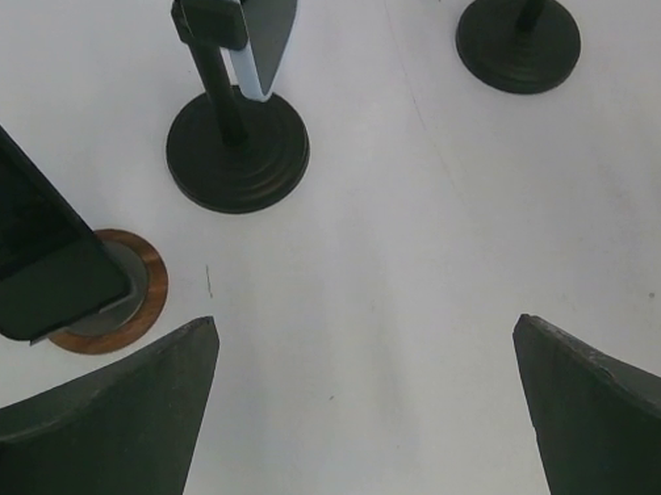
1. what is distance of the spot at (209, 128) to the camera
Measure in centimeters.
40.8 centimeters.
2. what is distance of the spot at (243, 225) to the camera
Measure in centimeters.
40.1 centimeters.
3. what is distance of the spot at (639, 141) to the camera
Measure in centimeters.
42.7 centimeters.
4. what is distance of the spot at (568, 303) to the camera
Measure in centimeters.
37.5 centimeters.
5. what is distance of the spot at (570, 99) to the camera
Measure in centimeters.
44.4 centimeters.
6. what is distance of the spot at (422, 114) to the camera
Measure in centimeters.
43.7 centimeters.
